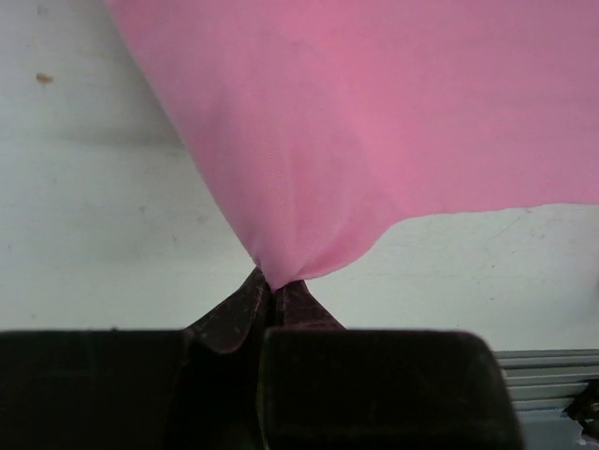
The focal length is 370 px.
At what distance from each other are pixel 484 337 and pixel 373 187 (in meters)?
0.220

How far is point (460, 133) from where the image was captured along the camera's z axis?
21.3cm

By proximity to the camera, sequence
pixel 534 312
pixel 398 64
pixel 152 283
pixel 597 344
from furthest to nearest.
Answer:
pixel 597 344 > pixel 534 312 > pixel 152 283 > pixel 398 64

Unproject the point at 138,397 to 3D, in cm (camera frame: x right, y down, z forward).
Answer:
(-1.3, 1.4, 3.1)

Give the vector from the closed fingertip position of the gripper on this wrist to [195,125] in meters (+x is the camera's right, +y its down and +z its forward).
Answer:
(-0.043, -0.068, 0.033)

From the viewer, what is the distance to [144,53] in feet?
0.547

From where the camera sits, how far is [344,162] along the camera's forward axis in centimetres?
20.2

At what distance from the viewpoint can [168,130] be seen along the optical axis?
0.641 ft

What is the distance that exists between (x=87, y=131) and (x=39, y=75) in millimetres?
31

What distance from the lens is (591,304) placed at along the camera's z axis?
0.338 metres

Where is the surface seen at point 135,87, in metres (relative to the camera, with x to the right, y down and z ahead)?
(-0.078, -0.070, 0.181)

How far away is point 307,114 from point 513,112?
0.125 metres

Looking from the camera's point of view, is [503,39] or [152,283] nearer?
[503,39]

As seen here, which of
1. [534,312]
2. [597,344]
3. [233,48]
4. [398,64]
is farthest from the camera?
[597,344]

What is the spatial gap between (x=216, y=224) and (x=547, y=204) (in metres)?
0.234

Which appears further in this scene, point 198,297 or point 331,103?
point 198,297

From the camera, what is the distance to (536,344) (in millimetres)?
361

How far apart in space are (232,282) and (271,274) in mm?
142

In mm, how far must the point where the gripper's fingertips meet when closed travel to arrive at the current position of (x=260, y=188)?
45

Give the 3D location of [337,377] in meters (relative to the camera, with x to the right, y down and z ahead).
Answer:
(0.004, 0.013, 0.032)

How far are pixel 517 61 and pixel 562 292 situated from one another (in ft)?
0.735

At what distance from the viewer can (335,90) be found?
18.7 cm

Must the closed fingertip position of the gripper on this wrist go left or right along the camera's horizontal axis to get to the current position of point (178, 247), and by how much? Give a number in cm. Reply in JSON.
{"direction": "left", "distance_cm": 6.8}

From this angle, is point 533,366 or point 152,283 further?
point 533,366

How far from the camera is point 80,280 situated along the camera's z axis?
9.45 inches

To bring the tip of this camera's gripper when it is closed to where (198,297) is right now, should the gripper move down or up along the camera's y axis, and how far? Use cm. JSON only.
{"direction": "down", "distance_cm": 3.3}

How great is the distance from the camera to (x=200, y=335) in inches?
2.98
